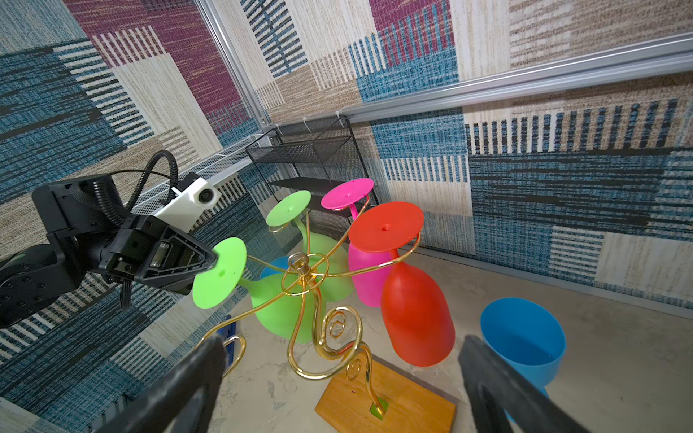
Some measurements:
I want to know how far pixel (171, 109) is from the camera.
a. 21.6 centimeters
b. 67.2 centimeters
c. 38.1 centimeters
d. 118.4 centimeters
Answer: b
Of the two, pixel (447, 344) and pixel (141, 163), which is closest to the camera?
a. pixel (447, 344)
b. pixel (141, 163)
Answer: a
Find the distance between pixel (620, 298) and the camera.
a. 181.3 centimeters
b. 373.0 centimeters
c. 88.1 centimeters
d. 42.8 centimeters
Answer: d
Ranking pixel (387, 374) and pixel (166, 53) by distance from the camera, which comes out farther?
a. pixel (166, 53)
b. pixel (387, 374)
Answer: a
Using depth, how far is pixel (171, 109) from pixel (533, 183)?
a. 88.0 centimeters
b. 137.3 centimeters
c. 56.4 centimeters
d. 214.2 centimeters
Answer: a
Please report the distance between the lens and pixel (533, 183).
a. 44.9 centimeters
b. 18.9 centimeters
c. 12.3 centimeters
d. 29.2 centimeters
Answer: a
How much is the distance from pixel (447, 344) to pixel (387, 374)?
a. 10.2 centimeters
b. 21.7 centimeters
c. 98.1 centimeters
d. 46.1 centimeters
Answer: b
